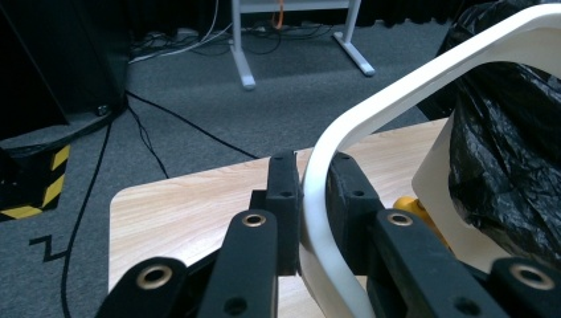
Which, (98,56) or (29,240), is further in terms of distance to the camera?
(98,56)

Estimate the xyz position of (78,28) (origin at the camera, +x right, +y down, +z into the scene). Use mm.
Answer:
(-739, -479, 1039)

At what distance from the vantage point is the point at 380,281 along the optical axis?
7.1cm

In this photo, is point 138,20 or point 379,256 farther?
point 138,20

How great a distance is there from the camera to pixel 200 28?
1.757 metres

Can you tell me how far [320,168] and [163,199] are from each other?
1.198 ft

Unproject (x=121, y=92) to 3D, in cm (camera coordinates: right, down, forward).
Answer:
(-74.1, -31.3, 132.1)

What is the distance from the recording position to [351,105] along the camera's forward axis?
5.075ft

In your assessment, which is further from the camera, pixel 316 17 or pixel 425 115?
pixel 316 17

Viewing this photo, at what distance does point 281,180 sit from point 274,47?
192.6 cm

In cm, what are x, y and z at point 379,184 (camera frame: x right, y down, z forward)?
(15.4, 4.0, 45.3)

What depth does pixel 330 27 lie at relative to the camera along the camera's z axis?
2.101 meters

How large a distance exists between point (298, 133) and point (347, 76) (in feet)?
1.952

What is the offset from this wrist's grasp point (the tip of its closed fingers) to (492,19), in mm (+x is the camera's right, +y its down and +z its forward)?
(158, -119, 113)

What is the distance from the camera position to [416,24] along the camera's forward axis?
2.265 m

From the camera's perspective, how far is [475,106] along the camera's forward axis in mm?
203

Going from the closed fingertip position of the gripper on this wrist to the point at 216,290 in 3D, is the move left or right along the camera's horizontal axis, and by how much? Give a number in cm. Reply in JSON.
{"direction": "left", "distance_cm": 2.1}

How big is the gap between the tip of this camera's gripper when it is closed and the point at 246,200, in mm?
314

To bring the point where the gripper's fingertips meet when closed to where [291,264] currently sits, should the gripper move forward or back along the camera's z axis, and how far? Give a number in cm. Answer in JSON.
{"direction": "back", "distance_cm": 3.4}

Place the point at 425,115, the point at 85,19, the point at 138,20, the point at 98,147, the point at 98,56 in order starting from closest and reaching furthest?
the point at 85,19
the point at 98,56
the point at 98,147
the point at 425,115
the point at 138,20

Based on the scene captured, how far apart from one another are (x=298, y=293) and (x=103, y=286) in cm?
81.9

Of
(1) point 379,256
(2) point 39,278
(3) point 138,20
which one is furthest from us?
(3) point 138,20

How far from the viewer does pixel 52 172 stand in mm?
1120

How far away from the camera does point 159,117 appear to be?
1.380 metres

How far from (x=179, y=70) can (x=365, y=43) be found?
1270mm

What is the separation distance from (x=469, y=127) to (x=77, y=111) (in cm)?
153.3

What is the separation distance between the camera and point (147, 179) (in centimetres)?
114.8
